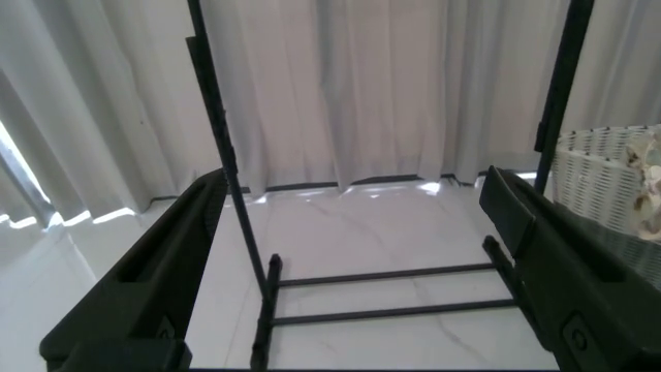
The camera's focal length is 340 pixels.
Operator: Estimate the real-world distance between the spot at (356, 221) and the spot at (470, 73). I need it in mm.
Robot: Around 688 mm, point to point.
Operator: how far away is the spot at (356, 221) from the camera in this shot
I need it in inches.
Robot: 51.2 in.
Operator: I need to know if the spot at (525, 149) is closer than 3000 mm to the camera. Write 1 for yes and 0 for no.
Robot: 1
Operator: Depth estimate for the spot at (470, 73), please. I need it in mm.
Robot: It's about 1217 mm away.
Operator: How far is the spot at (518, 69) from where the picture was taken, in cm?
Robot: The depth is 122.0 cm.
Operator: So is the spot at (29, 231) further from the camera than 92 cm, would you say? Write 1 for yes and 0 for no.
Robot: 1
